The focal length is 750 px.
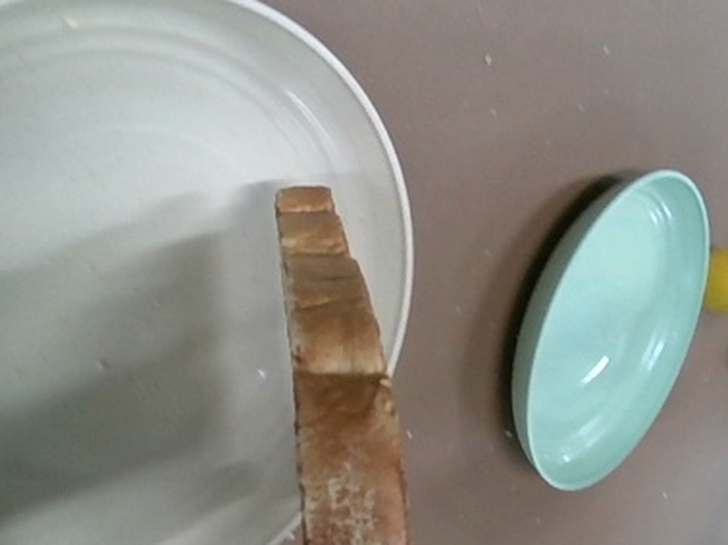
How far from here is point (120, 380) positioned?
23.7 cm

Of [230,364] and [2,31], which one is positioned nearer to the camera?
[2,31]

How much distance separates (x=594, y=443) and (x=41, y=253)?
37.9 cm

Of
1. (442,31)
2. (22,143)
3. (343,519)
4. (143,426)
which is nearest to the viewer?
(343,519)

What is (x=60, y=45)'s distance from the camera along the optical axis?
19.5 cm

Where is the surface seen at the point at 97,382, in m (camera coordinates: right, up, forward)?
(-0.081, -0.034, 0.232)

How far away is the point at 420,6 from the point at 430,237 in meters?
0.10

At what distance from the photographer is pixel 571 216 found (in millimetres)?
409

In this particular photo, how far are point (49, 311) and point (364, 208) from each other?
0.11 meters

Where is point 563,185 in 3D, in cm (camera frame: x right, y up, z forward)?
(10.7, 4.6, 39.6)

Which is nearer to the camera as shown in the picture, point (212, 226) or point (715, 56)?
point (212, 226)

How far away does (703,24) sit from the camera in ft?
1.50

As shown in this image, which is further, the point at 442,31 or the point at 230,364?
the point at 442,31

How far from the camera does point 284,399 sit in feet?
0.93

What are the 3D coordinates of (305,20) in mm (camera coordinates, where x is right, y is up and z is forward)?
(-19, 85, 259)

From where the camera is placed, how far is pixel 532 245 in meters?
0.39

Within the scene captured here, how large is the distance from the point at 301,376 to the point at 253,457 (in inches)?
6.13

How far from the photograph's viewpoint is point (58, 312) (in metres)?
0.22

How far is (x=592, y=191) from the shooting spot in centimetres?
41.8

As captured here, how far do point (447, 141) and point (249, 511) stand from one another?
6.75 inches

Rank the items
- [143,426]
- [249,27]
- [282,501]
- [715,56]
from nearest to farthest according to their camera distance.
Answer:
[249,27]
[143,426]
[282,501]
[715,56]

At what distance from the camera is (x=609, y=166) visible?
0.42 metres

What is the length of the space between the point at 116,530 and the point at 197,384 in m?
0.05
